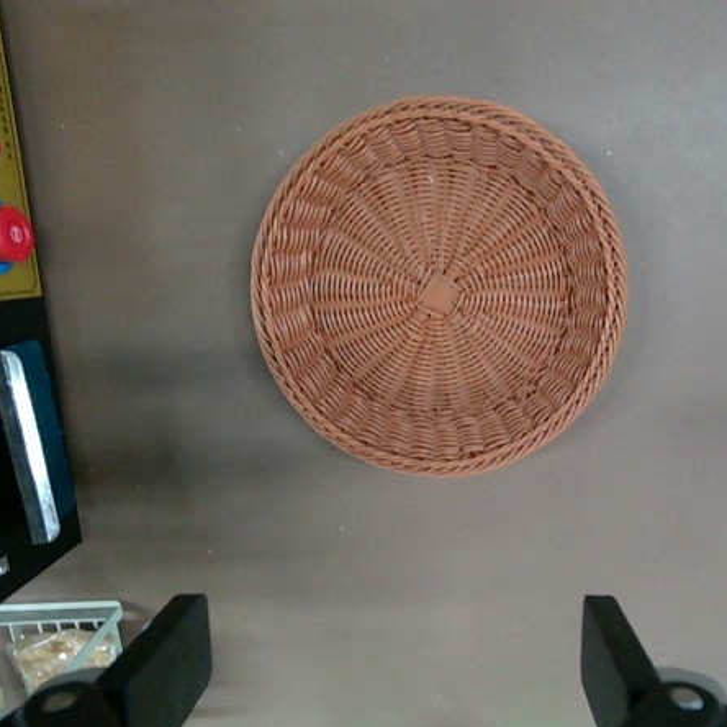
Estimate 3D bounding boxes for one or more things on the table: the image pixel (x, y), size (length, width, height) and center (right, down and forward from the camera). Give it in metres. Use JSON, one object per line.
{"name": "round wicker basket", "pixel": [439, 285], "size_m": [0.281, 0.280, 0.055], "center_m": [0.059, -0.056, 0.515]}

